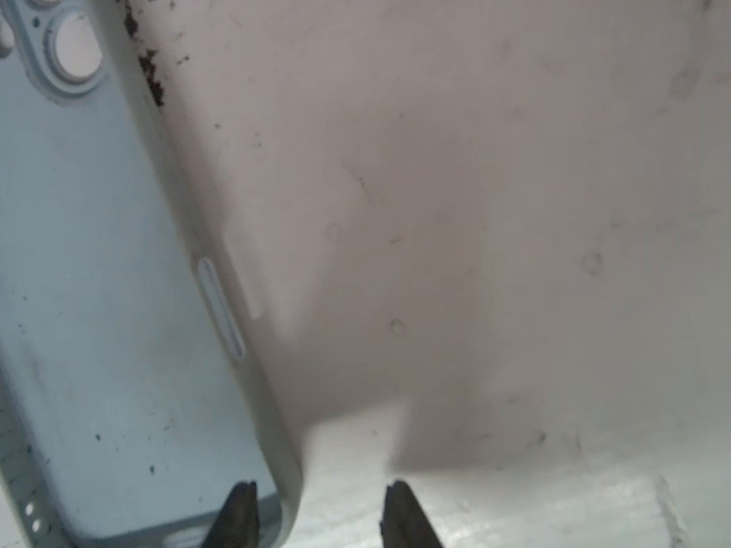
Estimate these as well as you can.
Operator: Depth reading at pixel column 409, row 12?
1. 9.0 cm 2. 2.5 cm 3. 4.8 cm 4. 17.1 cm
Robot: 1.
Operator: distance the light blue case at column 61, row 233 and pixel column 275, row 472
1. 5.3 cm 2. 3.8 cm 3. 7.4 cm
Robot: 3.
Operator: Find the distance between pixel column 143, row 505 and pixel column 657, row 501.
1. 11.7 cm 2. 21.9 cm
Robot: 1.
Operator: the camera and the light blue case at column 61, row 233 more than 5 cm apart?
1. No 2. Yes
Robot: 2.
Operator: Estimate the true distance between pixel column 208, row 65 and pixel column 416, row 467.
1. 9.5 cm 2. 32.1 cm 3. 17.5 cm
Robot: 1.
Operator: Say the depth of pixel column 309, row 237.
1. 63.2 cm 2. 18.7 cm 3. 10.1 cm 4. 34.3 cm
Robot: 3.
